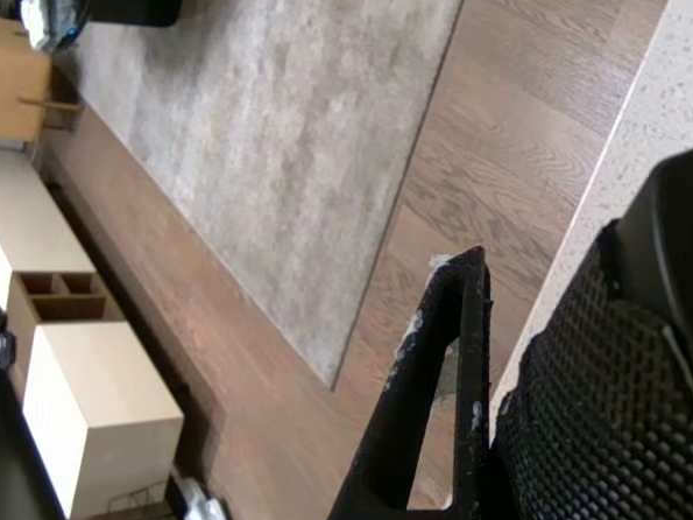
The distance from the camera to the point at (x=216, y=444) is 2.78 metres.
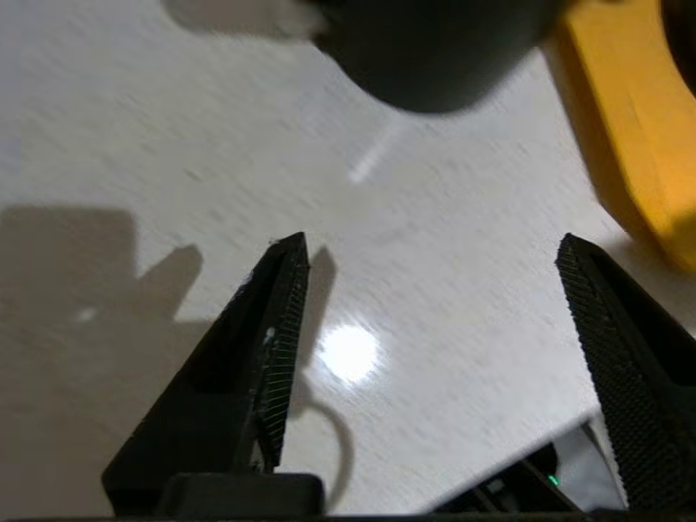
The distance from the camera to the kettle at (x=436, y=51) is 0.23 metres.
